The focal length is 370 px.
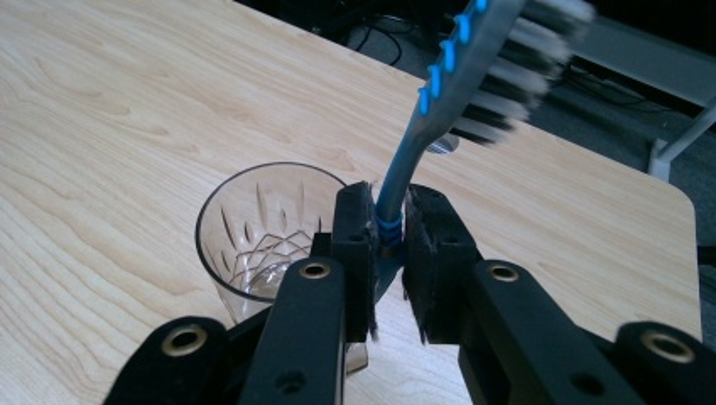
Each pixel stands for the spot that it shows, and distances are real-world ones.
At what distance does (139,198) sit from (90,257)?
56 mm

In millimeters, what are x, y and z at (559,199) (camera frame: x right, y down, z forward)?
(187, -2, 338)

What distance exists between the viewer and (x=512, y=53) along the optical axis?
2.62 inches

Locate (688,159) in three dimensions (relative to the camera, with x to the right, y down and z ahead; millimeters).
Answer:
(1316, -170, 1450)

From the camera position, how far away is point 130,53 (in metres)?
0.41

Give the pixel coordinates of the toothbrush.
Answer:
(439, 86)

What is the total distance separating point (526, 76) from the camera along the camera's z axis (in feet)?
0.22

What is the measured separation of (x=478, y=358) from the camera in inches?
2.80

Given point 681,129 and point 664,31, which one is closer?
point 664,31

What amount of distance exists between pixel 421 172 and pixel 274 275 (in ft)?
0.54

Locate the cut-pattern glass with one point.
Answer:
[262,237]

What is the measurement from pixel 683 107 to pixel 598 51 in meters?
0.62

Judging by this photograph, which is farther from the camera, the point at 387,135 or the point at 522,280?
the point at 387,135

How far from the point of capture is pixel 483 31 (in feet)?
0.21

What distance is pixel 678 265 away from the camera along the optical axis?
0.31m

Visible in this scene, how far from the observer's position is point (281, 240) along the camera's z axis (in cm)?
24.6

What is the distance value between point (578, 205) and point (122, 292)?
376mm

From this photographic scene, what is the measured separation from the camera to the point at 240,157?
0.33m

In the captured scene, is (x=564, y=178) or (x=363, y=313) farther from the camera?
(x=564, y=178)
